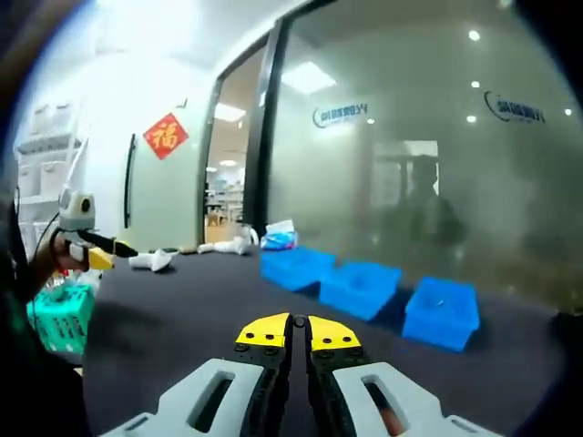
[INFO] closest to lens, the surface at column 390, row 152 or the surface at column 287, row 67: surface at column 390, row 152
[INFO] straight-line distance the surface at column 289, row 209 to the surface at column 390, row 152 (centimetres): 47
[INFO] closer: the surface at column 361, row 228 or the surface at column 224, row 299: surface at column 224, row 299
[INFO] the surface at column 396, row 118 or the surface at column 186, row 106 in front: surface at column 396, row 118
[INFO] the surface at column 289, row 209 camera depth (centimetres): 82
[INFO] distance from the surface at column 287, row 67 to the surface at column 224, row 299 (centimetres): 110
